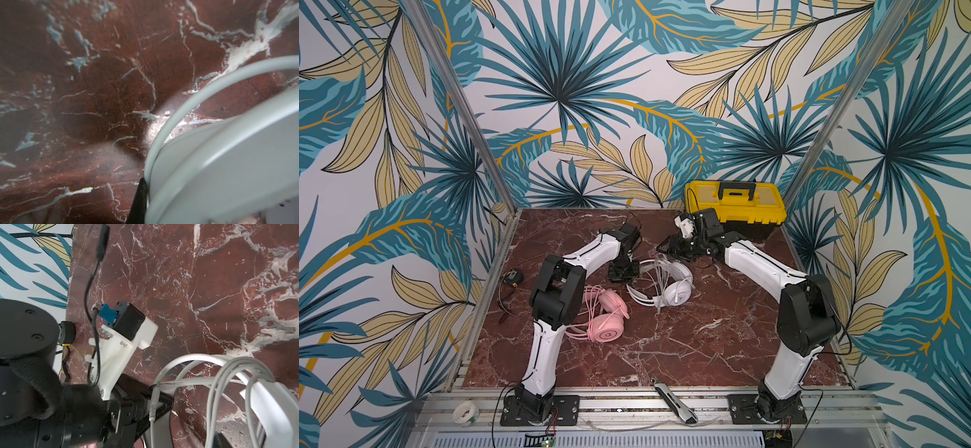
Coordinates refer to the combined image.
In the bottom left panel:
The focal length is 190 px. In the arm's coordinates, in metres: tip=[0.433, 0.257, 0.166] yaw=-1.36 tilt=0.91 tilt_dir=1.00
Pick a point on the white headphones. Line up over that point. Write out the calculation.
White headphones: at (288, 431)
Going straight down, the gripper lands at: (256, 396)
Error right in the picture ≈ 0.041 m
Error up in the picture ≈ -0.005 m
Picture right, in the arm's axes = (cos(yaw), sin(yaw)) = (cos(-1.36), sin(-1.36)) = (0.209, -0.978)
Picture up, in the arm's axes = (-sin(yaw), cos(yaw)) = (0.978, 0.209)
Move = error right × picture right + error up × picture up = 0.041 × (0.209, -0.978) + (-0.005) × (0.978, 0.209) = (0.004, -0.041) m
Target = tip + move = (0.433, 0.257) + (0.004, -0.041) = (0.437, 0.216) m
Distance to move = √(0.004² + (-0.041)²) = 0.041 m
Lined up already (within 0.02 m)? 0.041 ≥ 0.02, so no
